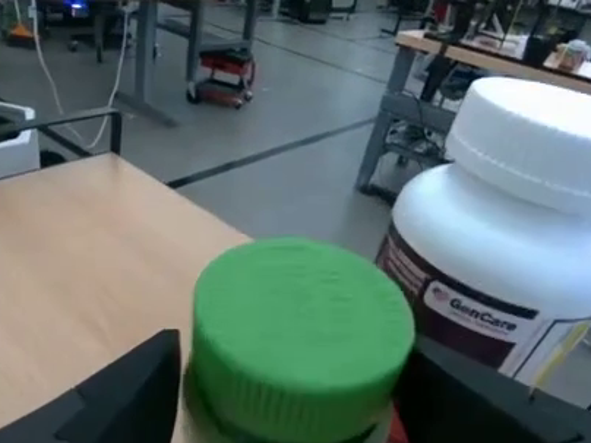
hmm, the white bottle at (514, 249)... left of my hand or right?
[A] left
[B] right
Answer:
B
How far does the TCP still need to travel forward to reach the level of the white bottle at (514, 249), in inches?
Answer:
0.6 inches
